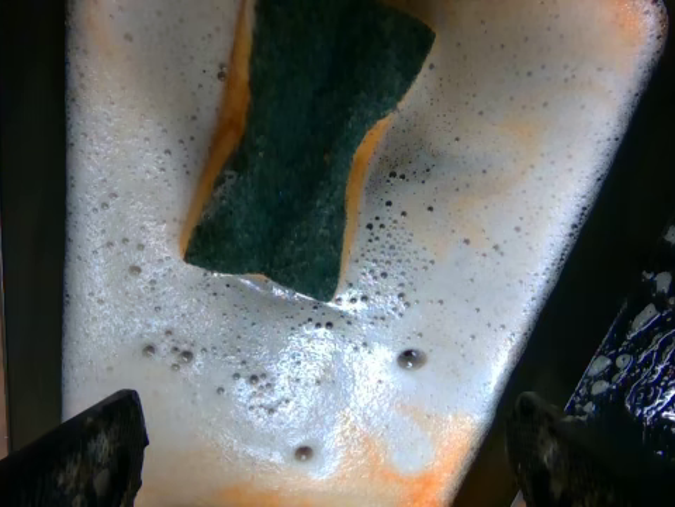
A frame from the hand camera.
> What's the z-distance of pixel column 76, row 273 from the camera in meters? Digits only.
0.166
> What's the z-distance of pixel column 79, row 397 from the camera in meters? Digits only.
0.188
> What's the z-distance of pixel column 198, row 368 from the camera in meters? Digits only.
0.188
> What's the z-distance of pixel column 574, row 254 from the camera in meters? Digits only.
0.179
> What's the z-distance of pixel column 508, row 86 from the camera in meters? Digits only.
0.154
